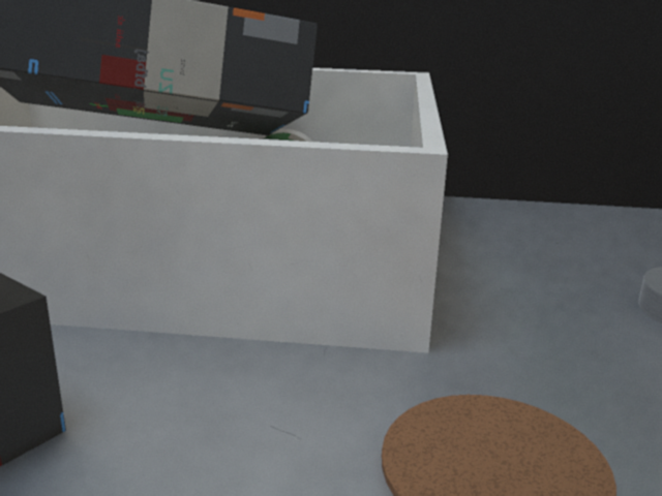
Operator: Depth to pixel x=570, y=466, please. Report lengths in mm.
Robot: 307
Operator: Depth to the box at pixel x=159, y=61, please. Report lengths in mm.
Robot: 439
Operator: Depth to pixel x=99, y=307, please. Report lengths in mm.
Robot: 412
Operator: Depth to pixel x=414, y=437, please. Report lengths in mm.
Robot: 322
